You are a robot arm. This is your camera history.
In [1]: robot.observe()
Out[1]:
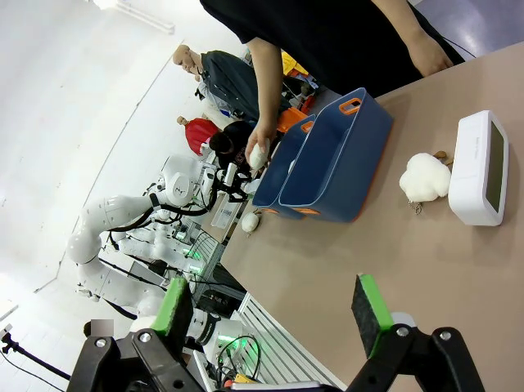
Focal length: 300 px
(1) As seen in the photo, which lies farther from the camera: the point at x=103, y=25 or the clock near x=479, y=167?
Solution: the point at x=103, y=25
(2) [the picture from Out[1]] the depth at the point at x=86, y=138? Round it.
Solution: 4.1 m
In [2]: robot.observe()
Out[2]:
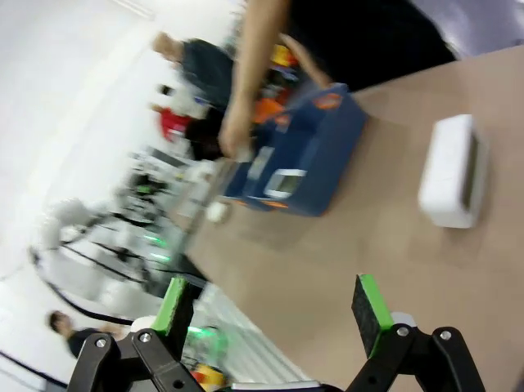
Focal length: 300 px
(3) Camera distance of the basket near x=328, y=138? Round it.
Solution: 0.5 m
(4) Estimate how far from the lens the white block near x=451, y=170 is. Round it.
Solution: 0.3 m
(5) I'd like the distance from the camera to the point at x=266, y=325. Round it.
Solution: 0.5 m
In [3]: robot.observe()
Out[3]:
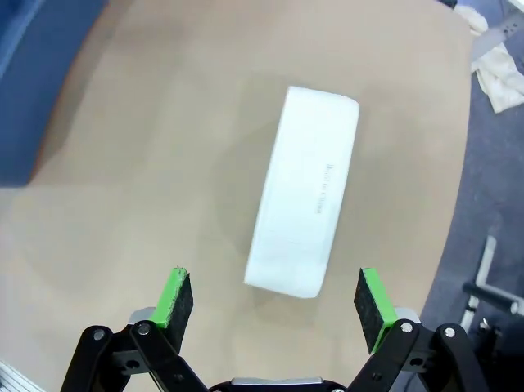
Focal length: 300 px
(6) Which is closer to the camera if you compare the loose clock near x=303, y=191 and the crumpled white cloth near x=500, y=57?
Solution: the loose clock
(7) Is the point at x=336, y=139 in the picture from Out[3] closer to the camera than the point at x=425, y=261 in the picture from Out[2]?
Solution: yes
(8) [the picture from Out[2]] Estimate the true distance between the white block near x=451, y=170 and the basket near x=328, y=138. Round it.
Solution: 0.3 m
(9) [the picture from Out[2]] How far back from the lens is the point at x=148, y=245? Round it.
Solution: 2.1 m
